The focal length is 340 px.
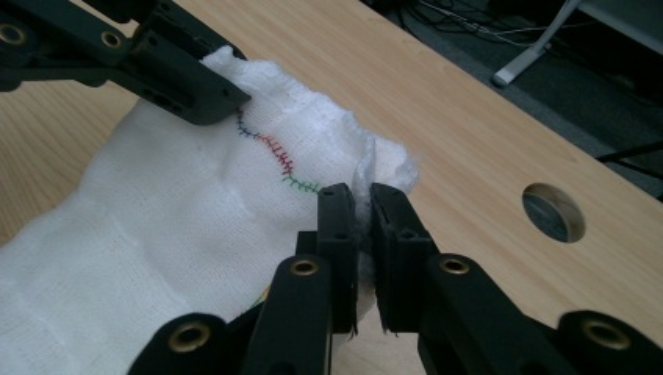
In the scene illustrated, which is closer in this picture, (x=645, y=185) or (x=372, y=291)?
(x=372, y=291)

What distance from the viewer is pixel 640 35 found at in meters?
1.352

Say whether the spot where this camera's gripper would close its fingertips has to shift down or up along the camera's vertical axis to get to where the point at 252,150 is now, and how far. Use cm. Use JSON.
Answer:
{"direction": "up", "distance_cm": 1.9}

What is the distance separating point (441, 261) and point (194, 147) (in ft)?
0.330

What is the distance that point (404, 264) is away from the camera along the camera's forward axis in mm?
73

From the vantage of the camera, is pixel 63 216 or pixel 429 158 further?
pixel 429 158

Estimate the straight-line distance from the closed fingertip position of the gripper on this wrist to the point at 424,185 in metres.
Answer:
0.138

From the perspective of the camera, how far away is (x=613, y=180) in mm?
280

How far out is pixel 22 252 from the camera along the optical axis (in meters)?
0.155

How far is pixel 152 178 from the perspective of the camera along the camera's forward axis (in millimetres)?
139

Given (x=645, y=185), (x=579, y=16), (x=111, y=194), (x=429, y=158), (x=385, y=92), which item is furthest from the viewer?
(x=579, y=16)

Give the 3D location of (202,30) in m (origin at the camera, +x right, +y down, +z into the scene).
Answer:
(-0.047, -0.057, 0.124)

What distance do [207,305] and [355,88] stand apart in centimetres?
21.2

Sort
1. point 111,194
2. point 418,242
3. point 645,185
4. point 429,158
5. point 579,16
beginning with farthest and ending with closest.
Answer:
point 579,16 → point 645,185 → point 429,158 → point 111,194 → point 418,242

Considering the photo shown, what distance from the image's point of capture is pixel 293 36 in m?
0.297

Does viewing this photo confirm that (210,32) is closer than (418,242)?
No

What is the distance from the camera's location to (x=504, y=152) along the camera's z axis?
0.272 meters

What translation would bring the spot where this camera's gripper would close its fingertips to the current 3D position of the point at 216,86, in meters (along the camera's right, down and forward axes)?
(-0.049, -0.042, 0.008)

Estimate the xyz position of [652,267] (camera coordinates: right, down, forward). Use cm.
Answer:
(22.7, 5.7, 23.8)

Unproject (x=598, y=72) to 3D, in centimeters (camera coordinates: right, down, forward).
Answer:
(133.2, -57.2, 168.1)

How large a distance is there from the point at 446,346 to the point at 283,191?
63 millimetres

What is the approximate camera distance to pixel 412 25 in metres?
1.577

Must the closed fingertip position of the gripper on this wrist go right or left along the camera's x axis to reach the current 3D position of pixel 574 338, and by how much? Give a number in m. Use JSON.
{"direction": "right", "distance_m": 0.029}

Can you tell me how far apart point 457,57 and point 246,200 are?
5.370 ft

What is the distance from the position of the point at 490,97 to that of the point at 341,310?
0.293 metres

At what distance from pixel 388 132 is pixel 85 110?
206mm

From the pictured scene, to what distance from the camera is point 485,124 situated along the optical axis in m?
0.286
